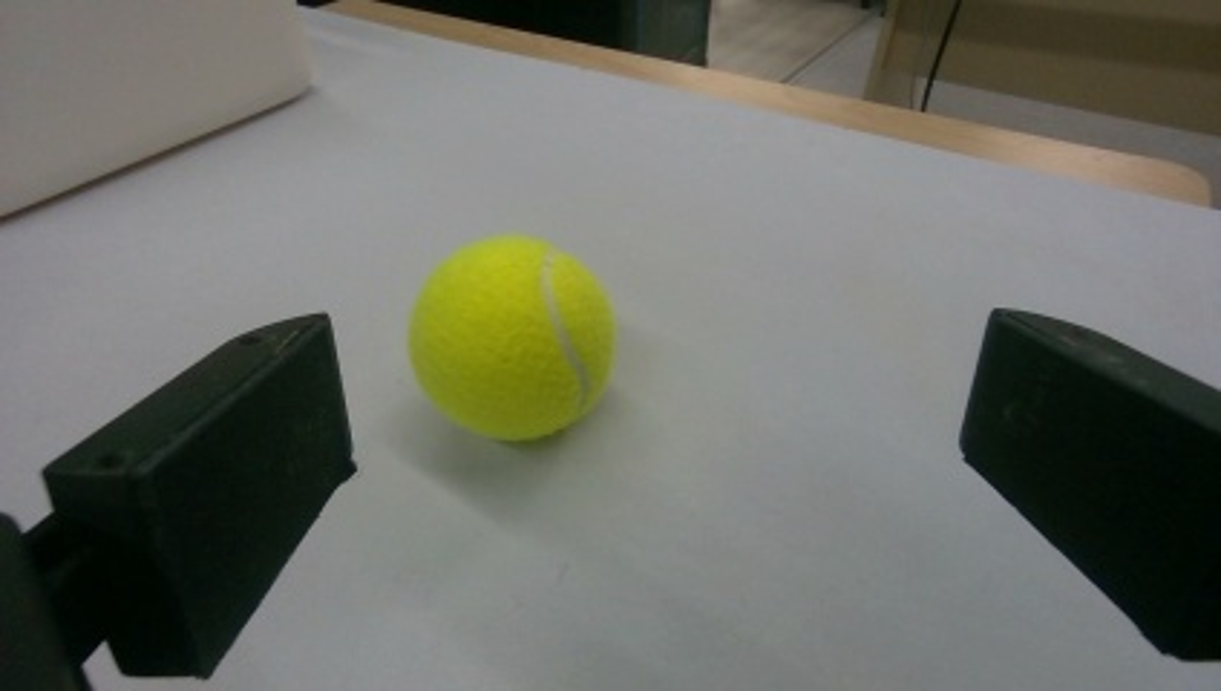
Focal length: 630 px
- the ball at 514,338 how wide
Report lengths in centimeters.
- 6.2cm.
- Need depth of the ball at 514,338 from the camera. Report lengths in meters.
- 0.177m.
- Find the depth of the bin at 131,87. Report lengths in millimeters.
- 345mm.
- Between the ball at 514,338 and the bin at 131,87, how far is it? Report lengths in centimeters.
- 32.5cm.
